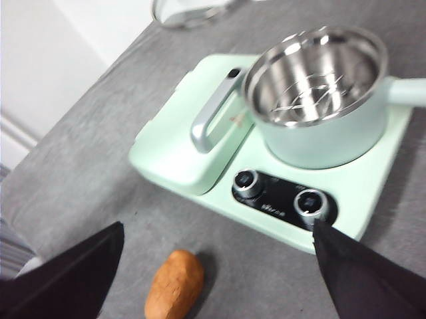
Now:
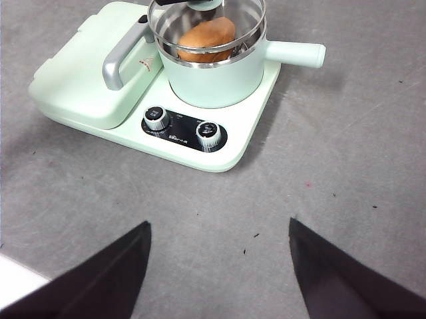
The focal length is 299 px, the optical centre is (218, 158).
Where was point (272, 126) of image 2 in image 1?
[406, 187]
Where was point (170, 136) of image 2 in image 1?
[263, 206]
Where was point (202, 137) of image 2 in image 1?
[302, 213]
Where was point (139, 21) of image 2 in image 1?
[229, 75]
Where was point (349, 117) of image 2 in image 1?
out of view
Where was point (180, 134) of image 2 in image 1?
[275, 203]
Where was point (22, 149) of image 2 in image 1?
[126, 208]
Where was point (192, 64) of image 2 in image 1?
[286, 124]
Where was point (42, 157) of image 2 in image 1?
[142, 218]
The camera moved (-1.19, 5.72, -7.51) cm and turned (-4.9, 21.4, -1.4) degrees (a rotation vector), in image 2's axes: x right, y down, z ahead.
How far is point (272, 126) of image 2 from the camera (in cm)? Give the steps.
Match in image 1: (406, 187)
Lens distortion: small
With the camera's turn undone = (406, 187) rotated by (4.9, -21.4, 1.4) degrees = (274, 162)
Disparity in y = 162 - 126 = 36 px
Pixels from centre = 162 - 158 = 4 px
Depth = (focal length * move down - pixels from centre * move ahead) / disparity = (299 * 5.72 - 4 * (-7.51)) / 36 = (1710.28 - (-30.04)) / 36 = 1740.32 / 36 = 48.3 cm
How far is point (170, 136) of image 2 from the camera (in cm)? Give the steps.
Match in image 1: (263, 206)
Lens distortion: small
With the camera's turn undone = (263, 206) rotated by (4.9, -21.4, 1.4) degrees = (149, 180)
Disparity in y = 180 - 136 = 44 px
Pixels from centre = 180 - 158 = 22 px
Depth = (focal length * move down - pixels from centre * move ahead) / disparity = (299 * 5.72 - 22 * (-7.51)) / 44 = (1710.28 - (-165.22)) / 44 = 1875.5 / 44 = 42.6 cm
